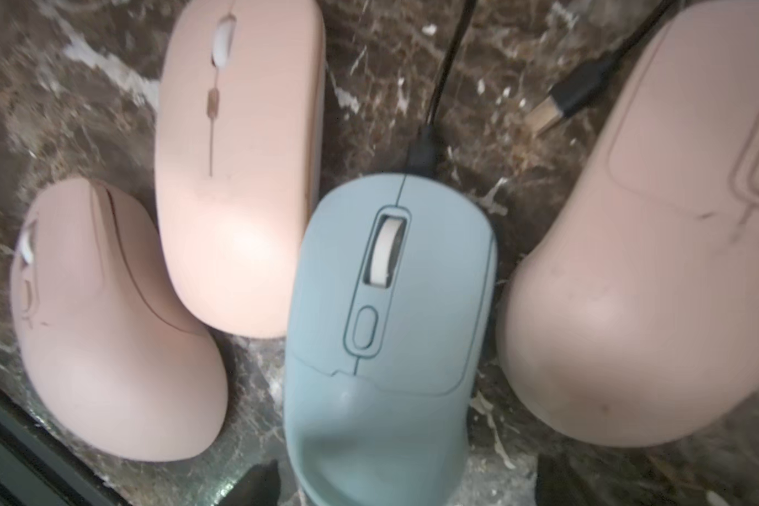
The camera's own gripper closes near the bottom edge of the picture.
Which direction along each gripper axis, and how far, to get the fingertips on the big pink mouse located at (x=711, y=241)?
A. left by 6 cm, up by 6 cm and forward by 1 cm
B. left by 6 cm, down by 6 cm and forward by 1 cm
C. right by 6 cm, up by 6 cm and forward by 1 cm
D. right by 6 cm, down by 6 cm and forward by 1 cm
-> C
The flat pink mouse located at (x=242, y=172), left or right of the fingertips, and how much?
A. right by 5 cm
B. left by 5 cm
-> B
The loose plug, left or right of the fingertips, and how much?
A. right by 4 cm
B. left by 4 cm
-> A
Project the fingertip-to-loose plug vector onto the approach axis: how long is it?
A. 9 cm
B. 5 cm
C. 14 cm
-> B
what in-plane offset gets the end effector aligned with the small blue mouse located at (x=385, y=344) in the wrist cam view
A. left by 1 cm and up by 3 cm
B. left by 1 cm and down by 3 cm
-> A
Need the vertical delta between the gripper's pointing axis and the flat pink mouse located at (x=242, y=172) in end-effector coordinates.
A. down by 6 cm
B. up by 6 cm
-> B
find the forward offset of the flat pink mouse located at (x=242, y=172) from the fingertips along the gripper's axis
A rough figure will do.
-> 5 cm
